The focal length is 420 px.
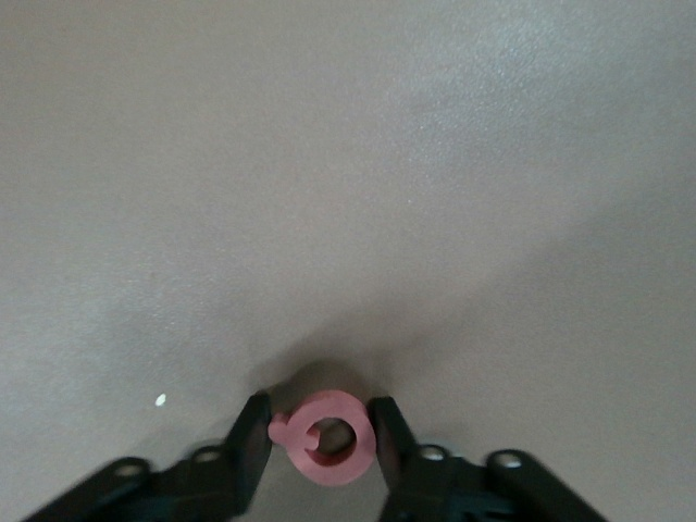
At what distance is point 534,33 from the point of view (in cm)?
13.9

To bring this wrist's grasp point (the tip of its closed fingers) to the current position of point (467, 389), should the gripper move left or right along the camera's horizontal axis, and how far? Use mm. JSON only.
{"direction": "right", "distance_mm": 53}

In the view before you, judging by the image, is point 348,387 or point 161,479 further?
point 348,387

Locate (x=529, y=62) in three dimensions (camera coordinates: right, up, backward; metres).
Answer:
(0.060, 0.067, -0.140)

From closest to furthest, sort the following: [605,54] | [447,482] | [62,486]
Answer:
[447,482]
[605,54]
[62,486]

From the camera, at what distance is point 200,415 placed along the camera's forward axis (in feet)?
0.52

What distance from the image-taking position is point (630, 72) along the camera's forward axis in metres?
0.14

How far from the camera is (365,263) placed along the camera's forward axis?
0.491 feet

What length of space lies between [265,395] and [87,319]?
0.07m

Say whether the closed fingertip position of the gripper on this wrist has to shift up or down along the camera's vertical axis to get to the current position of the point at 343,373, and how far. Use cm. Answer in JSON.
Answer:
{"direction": "up", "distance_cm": 1.9}

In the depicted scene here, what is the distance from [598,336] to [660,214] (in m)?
0.05

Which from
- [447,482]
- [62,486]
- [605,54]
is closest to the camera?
[447,482]

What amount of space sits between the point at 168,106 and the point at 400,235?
0.09 metres

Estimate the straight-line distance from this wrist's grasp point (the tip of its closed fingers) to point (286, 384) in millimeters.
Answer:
21

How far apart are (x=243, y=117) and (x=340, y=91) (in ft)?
0.12

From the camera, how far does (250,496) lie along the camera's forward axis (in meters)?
0.13

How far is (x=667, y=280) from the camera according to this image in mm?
145

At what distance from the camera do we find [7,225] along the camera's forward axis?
0.15 metres

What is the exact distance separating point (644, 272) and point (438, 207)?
75 millimetres

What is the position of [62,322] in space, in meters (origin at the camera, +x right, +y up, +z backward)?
(-0.108, -0.022, -0.157)

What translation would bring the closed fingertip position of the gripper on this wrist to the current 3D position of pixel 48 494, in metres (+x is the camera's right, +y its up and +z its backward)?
(-0.108, -0.031, 0.000)

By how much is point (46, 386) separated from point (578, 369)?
0.652ft

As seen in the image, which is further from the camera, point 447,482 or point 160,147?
point 160,147

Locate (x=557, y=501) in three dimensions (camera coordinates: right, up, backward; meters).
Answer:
(0.046, -0.053, -0.093)

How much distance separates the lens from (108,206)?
152 millimetres

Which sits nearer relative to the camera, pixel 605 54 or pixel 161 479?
pixel 161 479

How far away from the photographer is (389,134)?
145 millimetres
